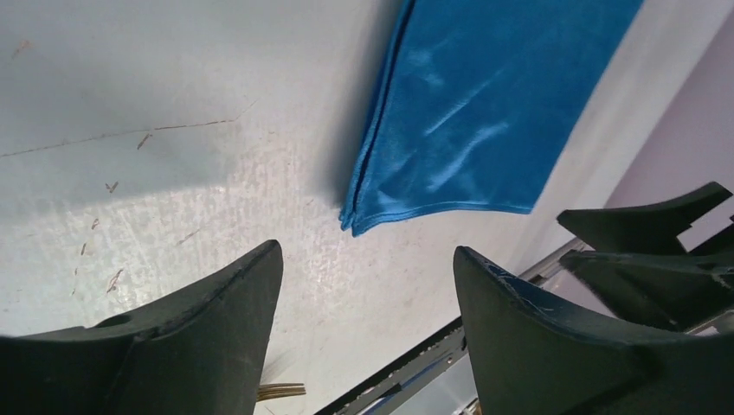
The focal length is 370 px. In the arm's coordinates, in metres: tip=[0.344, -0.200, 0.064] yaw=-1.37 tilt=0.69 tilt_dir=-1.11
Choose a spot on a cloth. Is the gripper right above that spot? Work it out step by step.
Cloth: pixel (495, 64)
Where the gripper would land: (295, 189)
Gap right in the picture: about 0.142 m
Gap up in the picture: about 0.028 m
Picture right, in the arm's axes = (cos(yaw), sin(yaw)) = (cos(-1.37), sin(-1.37)) = (0.199, -0.980)
Picture up, in the arm's axes = (-sin(yaw), cos(yaw)) = (0.980, 0.199)
Move = gap right * picture right + gap up * picture up = 0.142 * (0.199, -0.980) + 0.028 * (0.980, 0.199) = (0.056, -0.134) m
Goal = tip + move = (0.344, -0.200) + (0.056, -0.134) = (0.400, -0.334) m
Length of the move = sqrt(0.056^2 + (-0.134)^2) = 0.145 m
Lined up (within 0.02 m)? 0.145 >= 0.02, so no
